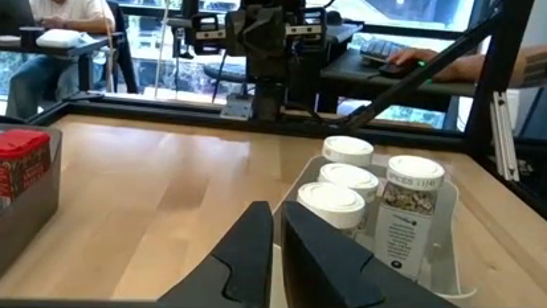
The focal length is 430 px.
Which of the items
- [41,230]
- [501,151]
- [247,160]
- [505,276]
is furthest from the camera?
[501,151]

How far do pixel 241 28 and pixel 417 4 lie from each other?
2.96 meters

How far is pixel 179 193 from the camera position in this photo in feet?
1.67

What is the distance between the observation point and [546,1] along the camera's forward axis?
269.2cm

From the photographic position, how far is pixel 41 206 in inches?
15.61

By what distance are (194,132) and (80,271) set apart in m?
0.39

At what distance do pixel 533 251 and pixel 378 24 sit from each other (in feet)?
9.59

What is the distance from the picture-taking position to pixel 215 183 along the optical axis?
549 millimetres

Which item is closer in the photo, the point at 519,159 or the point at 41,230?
the point at 41,230

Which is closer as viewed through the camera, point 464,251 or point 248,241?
point 248,241

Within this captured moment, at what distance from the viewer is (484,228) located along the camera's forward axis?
1.740 feet

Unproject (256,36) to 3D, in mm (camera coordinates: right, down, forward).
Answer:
(-23, -147, 532)

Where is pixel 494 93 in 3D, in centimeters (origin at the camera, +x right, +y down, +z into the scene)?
(35.7, -10.0, 74.1)

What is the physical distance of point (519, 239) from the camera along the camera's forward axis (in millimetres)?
514

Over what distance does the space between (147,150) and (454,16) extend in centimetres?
312.2

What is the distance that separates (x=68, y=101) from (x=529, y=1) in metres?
0.78

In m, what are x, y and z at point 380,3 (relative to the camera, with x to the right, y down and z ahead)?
(0.750, -1.076, 3.134)

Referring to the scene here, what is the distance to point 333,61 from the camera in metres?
1.17

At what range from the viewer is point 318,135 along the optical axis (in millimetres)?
765

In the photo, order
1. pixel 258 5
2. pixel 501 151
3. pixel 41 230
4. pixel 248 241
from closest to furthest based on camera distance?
1. pixel 248 241
2. pixel 41 230
3. pixel 258 5
4. pixel 501 151

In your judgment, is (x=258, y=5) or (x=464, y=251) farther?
(x=258, y=5)

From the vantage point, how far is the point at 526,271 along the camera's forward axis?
0.45 meters

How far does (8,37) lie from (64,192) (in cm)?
191.3
